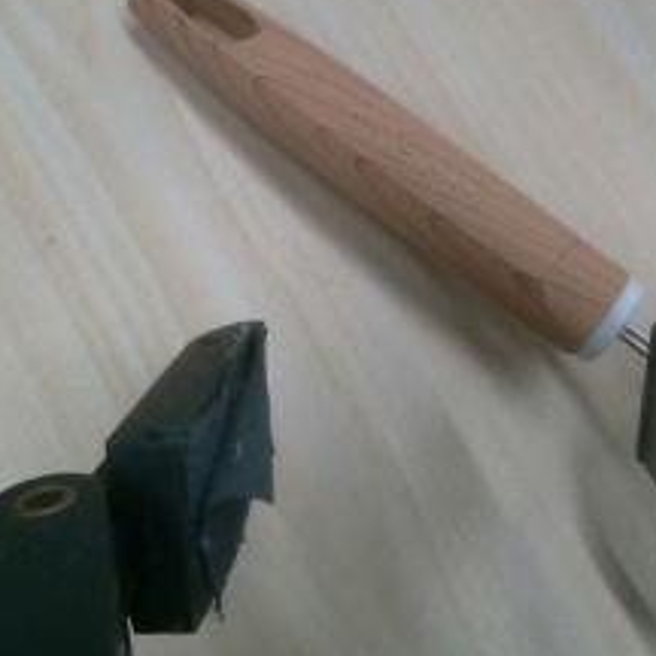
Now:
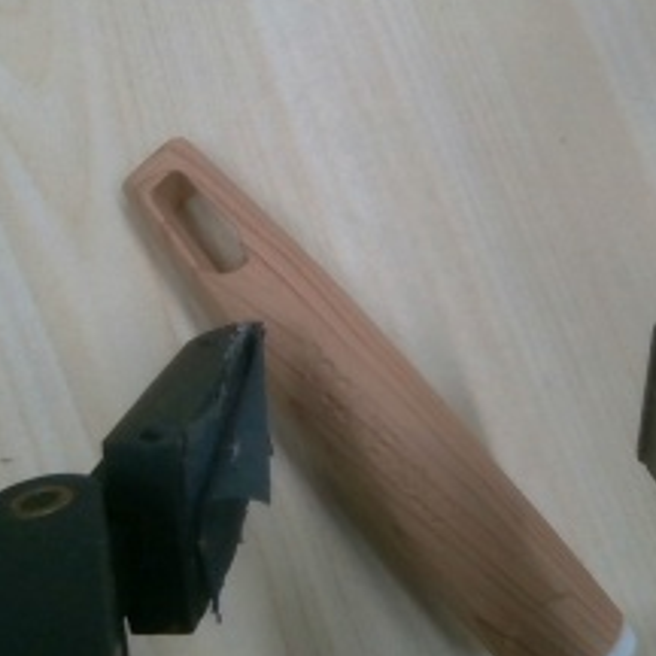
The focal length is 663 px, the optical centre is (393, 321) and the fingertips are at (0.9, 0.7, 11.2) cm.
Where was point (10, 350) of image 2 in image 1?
[42, 152]
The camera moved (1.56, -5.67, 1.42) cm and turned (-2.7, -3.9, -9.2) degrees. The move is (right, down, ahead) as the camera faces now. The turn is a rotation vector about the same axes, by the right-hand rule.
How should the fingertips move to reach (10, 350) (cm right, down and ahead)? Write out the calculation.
In image 1: (42, 152)
Lens distortion: small
With the camera's turn undone = (42, 152) rotated by (2.7, 3.9, 9.2) degrees = (126, 74)
Parallax in y = 74 - 350 = -276 px
Pixels from centre = 74 - 321 = -247 px
Depth = (focal length * move down - pixels from centre * move ahead) / parallax = (663 * (-5.67) - (-247) * 1.42) / (-276) = (-3759.21 - (-350.74)) / (-276) = -3408.47 / (-276) = 12.3 cm
Right of the camera = (x - centre x) * depth / focal length = (10 - 393) * 12.3 / 663 = -7.1 cm
Down from the camera = (y - centre y) * depth / focal length = (350 - 321) * 12.3 / 663 = 0.5 cm
Offset = (right, down, depth) - fingertips = (-7.1, 0.5, 12.3) - (0.9, 0.7, 11.2) = (-8.0, -0.2, 1.1) cm
Between the fingers? no
